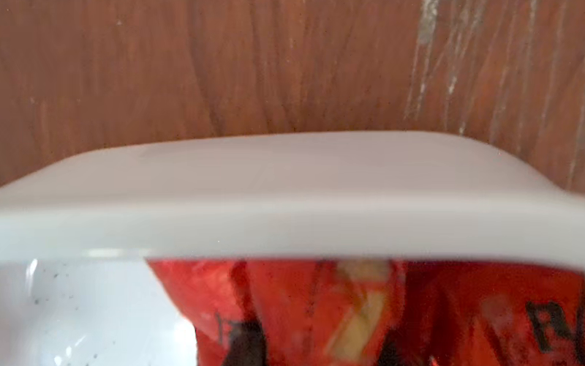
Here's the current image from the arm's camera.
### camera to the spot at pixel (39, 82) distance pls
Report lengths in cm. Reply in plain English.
The camera is separated from the spot at pixel (39, 82) by 11.9 centimeters.

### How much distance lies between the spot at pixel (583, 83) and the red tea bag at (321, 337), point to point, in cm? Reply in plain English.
The distance from the spot at pixel (583, 83) to the red tea bag at (321, 337) is 7.8 centimeters.

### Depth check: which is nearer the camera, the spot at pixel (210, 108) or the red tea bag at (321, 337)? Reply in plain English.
Of the spot at pixel (210, 108) and the red tea bag at (321, 337), nearest the camera position is the red tea bag at (321, 337).

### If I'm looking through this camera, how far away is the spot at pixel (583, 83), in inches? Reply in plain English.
Seen from the camera, the spot at pixel (583, 83) lies at a depth of 4.1 inches.

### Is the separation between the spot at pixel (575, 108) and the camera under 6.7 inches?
Yes.

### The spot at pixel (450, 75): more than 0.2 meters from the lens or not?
No.

